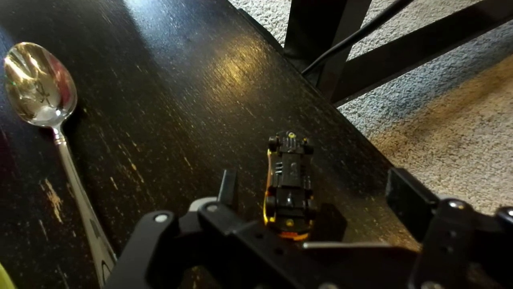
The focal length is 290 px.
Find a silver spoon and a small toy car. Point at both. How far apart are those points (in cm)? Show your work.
Silver spoon: pixel (39, 86), depth ≈ 20.2 cm
Small toy car: pixel (289, 180), depth ≈ 18.1 cm
Offset in the image plane ≈ 18.1 cm
Depth offset = 20.2 - 18.1 = 2.1 cm
Straight-line distance = √(offset in the image plane² + depth offset²) = √(18.1² + 2.1²) = 18.2 cm
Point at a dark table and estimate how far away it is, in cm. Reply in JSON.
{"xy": [192, 121], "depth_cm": 22.2}
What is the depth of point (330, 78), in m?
0.491
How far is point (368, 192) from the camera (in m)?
0.203
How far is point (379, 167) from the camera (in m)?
0.213
